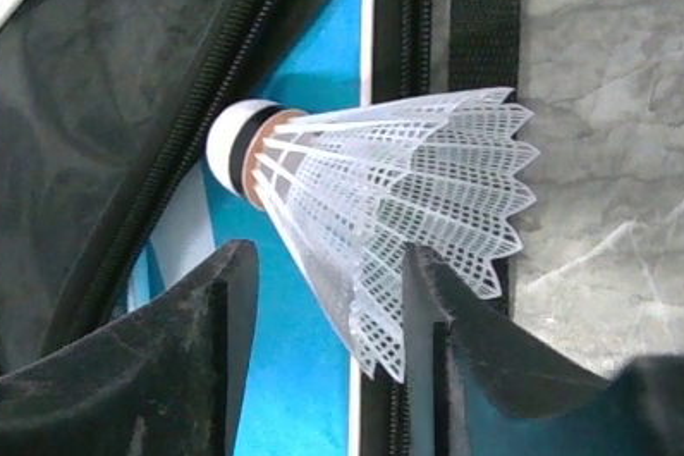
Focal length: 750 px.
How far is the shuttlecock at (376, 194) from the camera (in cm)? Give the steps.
Real size ~ 5.8 cm
Opposite edges: (294, 258), (511, 92)
Apparent size = sqrt((511 - 294)**2 + (258 - 92)**2) = 273 px
Depth = focal length * real size / apparent size = 750 * 5.8 / 273 = 15.9 cm
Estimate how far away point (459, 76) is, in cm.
19.0
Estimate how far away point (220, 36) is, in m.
0.20
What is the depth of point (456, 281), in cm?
11.6
